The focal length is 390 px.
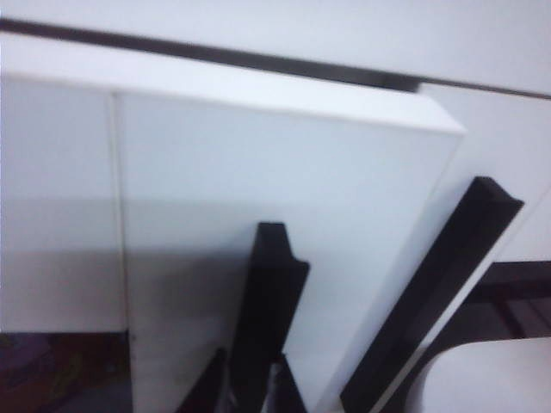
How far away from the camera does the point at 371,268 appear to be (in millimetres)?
100

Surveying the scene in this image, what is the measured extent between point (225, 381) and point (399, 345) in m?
0.070

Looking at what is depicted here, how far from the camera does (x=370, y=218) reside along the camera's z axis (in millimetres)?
87

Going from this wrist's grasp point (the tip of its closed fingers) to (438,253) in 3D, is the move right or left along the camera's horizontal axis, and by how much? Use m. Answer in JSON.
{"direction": "right", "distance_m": 0.053}

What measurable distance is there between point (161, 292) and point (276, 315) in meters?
0.026

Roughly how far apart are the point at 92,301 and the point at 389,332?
0.307ft

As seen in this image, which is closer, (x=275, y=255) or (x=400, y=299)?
(x=275, y=255)

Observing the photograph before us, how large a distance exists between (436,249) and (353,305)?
0.028 metres

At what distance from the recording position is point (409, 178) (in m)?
0.081

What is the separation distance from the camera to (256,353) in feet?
0.288

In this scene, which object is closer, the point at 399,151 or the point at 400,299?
the point at 399,151

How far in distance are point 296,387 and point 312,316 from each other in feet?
0.092

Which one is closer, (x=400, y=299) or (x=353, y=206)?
(x=353, y=206)

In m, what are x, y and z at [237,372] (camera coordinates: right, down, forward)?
(-0.011, 0.040, 0.094)

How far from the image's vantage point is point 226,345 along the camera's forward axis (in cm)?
10.3

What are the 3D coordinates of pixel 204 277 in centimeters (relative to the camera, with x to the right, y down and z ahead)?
(-1.7, 1.5, 8.6)

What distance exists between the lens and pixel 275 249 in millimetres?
76

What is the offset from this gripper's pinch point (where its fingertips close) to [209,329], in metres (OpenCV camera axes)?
(-0.009, -0.008, 0.002)

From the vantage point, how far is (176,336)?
0.316 ft

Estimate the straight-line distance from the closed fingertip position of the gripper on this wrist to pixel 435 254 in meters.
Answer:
0.060

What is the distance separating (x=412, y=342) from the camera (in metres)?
0.133

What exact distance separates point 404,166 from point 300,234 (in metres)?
0.026

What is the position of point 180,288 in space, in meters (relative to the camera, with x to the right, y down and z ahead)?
(-0.022, 0.018, 0.086)

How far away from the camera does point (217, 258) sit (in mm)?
83
